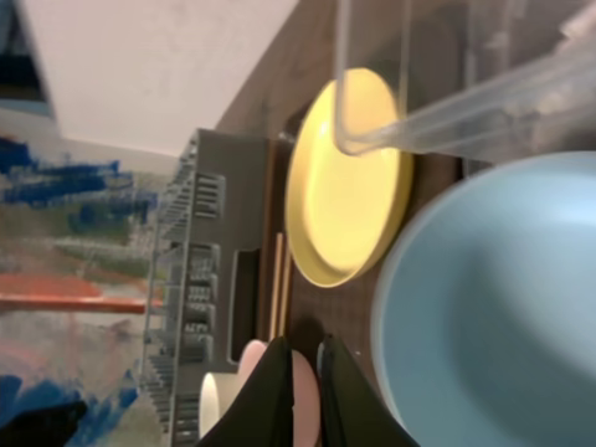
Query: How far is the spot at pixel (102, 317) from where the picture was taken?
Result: It's about 104 centimetres away.
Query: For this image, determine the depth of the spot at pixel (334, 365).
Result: It's roughly 8 centimetres from the lens.
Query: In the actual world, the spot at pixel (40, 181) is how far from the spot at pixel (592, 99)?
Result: ~117 centimetres
